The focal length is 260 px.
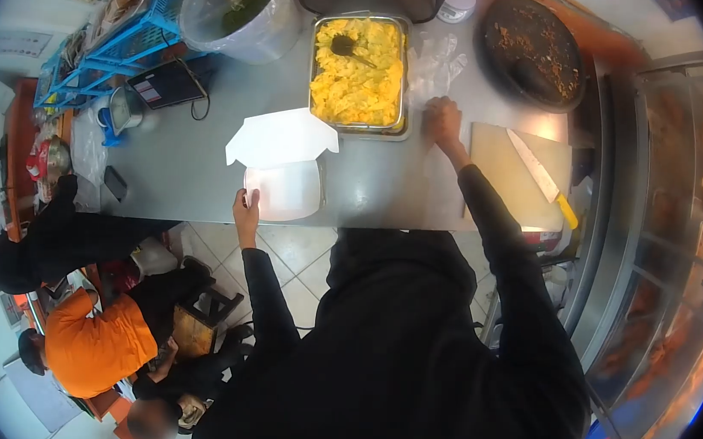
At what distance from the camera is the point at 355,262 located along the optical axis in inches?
18.29

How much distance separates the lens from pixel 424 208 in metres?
0.649

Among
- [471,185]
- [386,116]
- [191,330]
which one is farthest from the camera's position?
[191,330]

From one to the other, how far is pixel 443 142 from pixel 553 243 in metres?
1.146

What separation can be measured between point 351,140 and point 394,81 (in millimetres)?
176

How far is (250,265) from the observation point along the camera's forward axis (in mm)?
528

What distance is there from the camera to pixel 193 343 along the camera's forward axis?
4.108 feet

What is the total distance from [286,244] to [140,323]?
0.966 m

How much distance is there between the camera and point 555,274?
1.164 meters

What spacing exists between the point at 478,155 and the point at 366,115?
29.7cm

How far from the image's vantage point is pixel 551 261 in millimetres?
1178

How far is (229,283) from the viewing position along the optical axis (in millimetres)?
1569

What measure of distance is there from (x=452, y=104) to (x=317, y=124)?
306 millimetres

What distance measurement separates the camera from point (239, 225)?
22.33 inches

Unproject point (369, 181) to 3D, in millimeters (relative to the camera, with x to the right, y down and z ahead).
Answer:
(45, -91, 639)

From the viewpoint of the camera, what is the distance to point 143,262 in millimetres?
1217

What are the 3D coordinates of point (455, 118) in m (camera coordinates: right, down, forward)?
(0.228, -0.216, 0.510)

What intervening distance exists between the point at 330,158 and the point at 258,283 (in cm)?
33.6

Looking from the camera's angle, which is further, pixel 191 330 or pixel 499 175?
pixel 191 330

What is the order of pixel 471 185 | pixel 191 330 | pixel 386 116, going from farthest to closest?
pixel 191 330 → pixel 386 116 → pixel 471 185

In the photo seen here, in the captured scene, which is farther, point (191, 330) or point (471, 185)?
point (191, 330)

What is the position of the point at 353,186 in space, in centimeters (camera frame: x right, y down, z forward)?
(0.4, -8.1, 64.6)
